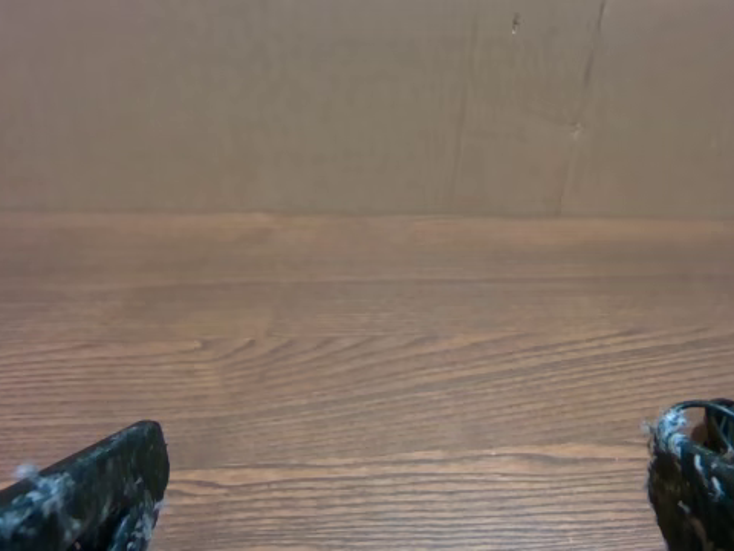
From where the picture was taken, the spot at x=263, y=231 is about 22.5 in away.
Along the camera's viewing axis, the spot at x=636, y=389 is 13.8 in out.
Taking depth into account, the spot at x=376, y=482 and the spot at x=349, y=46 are 17.3 in apart.
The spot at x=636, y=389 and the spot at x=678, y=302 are 6.2 in apart.
